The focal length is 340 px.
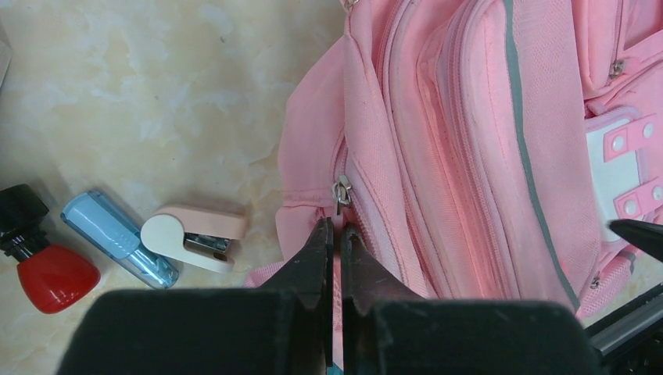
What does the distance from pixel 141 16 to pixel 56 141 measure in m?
0.100

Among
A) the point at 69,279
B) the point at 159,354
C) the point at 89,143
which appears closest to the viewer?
the point at 159,354

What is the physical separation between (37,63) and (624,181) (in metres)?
0.417

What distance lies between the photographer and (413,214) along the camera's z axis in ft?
0.530

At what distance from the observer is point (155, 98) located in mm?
235

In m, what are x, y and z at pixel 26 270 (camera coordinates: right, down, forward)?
(-0.183, 0.049, 0.196)

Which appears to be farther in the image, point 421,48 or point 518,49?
point 518,49

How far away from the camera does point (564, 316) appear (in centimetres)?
3.3

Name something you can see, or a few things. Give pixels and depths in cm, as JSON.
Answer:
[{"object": "metal zip slider", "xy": [342, 190], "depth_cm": 13.6}, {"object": "black cap", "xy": [22, 212], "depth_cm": 19.2}, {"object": "pink-and-white stapler", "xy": [191, 238], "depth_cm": 23.3}]

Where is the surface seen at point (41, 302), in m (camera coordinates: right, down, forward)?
(-0.176, 0.068, 0.198)

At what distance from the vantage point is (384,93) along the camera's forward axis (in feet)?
0.493

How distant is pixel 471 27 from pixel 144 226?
220 millimetres

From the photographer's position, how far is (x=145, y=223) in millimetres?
217

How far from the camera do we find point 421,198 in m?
0.161

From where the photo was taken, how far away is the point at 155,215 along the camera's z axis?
21.9 centimetres

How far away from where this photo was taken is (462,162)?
16.2 centimetres

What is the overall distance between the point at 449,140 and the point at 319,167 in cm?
6.4

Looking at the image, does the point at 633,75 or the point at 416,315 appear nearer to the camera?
the point at 416,315
